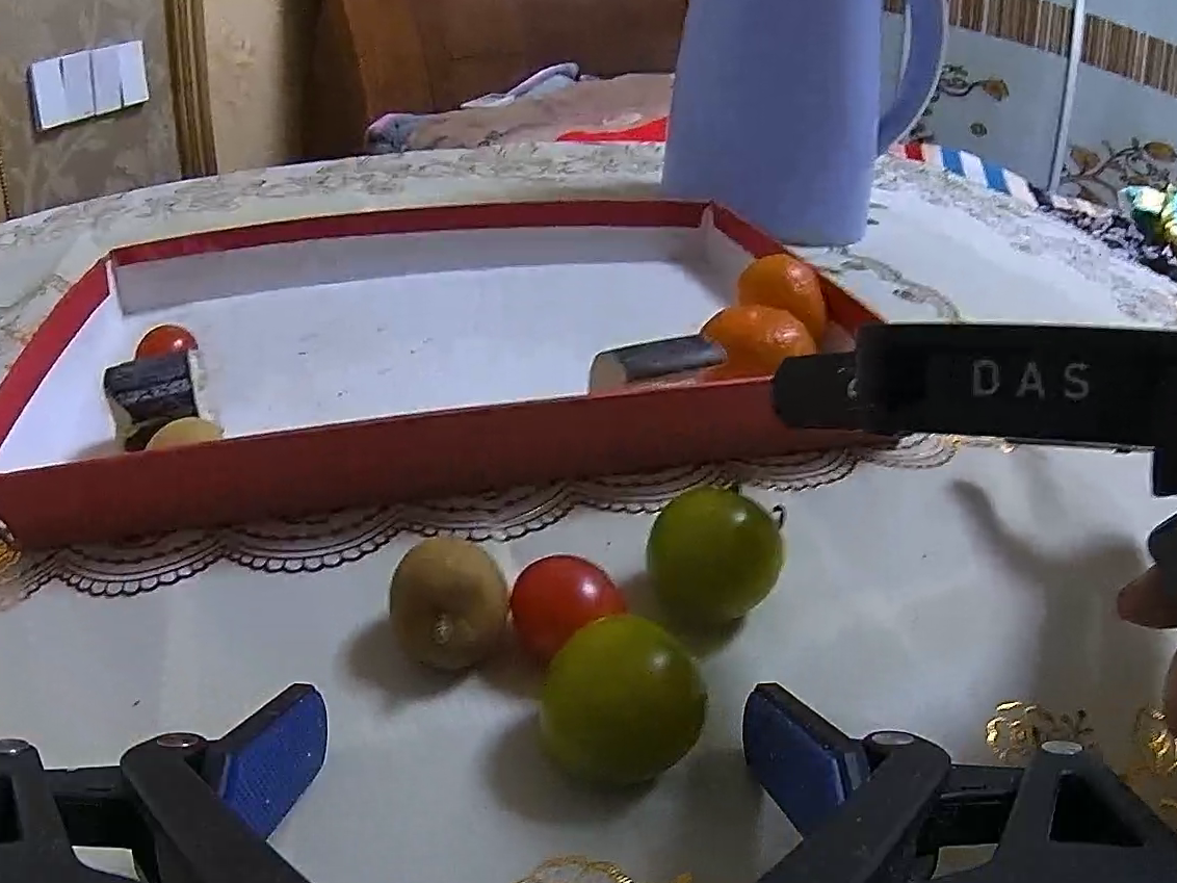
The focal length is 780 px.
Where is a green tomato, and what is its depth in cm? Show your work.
Pixel: (622, 706)
Opposite edges: (559, 764), (679, 643)
Span in pixels = √((679 − 559)² + (764 − 643)²) = 170 px
Real span ≈ 3.3 cm
Distance from the camera = focal length × real span ÷ span in pixels = 780 × 3.3 ÷ 170 = 15.1 cm
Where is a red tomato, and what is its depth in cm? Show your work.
Pixel: (557, 594)
Opposite edges: (514, 628), (604, 571)
Span in pixels = √((604 − 514)² + (628 − 571)²) = 107 px
Real span ≈ 2.4 cm
Distance from the camera = focal length × real span ÷ span in pixels = 780 × 2.4 ÷ 107 = 17.5 cm
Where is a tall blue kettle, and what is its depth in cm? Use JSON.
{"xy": [778, 124], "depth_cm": 42.6}
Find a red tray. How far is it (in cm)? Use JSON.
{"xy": [378, 354], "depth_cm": 30.3}
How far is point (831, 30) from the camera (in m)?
0.391
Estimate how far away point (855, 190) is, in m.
0.456
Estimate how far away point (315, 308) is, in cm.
33.9
